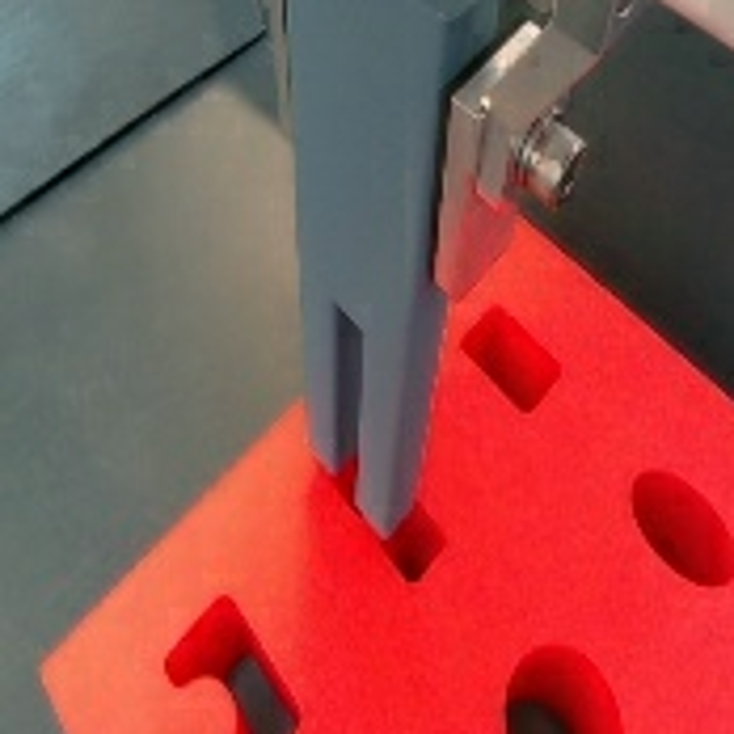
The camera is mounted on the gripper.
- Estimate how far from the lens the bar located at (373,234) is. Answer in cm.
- I'd say 14.3 cm.
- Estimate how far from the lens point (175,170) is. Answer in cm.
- I'd say 38.2 cm.
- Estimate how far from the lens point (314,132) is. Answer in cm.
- I'd say 14.1 cm.
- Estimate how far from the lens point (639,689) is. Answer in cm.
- I'd say 21.0 cm.
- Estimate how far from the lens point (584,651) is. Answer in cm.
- I'd say 21.5 cm.
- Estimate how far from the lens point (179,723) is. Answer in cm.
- I'd say 20.7 cm.
